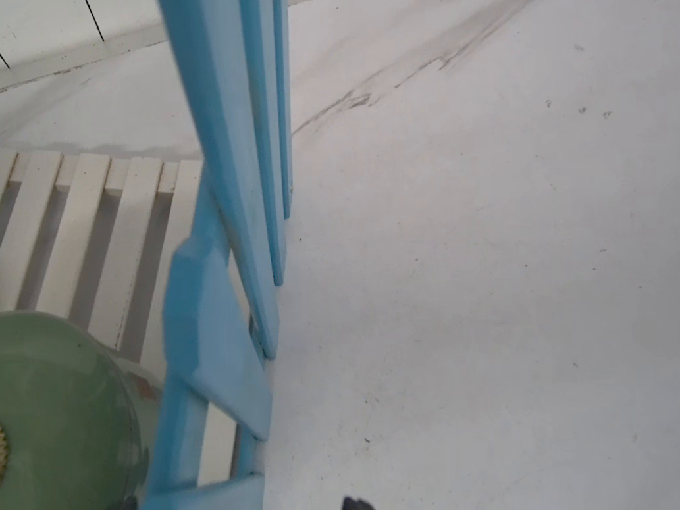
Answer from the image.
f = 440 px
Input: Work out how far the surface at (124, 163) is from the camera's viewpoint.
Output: 25.1 centimetres from the camera.
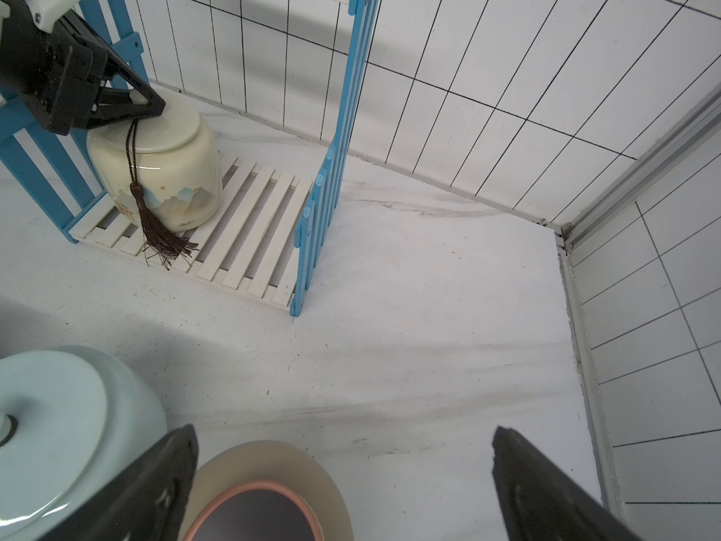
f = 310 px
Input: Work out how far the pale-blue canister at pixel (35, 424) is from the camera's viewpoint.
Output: 16.8 centimetres from the camera.
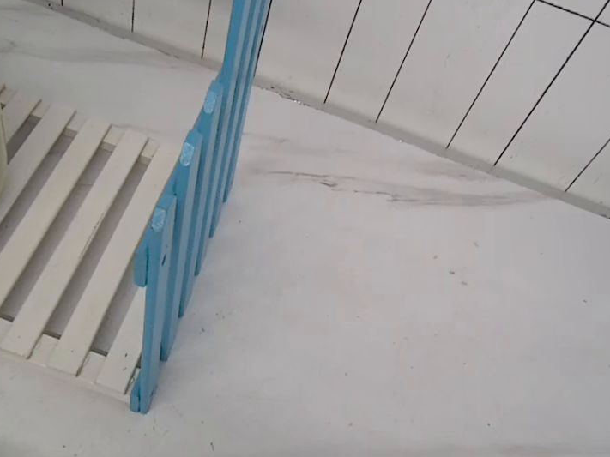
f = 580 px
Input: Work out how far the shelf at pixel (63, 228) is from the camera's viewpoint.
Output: 41.3 centimetres from the camera.
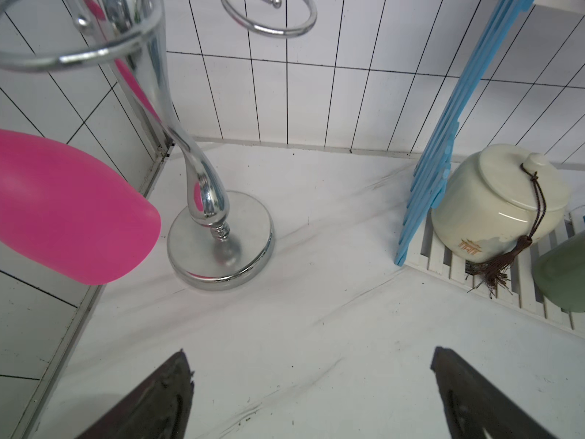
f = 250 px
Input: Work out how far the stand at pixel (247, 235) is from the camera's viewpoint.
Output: 34.5 centimetres from the camera.
